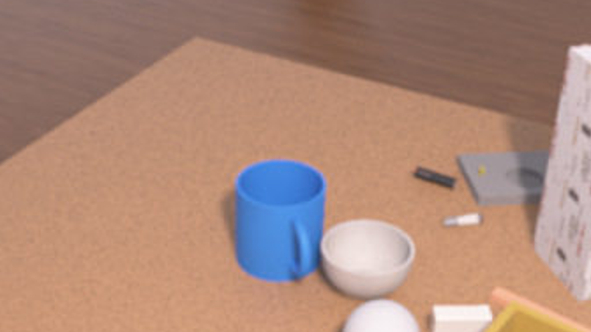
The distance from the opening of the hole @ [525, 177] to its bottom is 0.9 centimetres.
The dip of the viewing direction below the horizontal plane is 31°.
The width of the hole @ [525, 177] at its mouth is 4.5 centimetres.
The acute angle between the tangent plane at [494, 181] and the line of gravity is 89°.
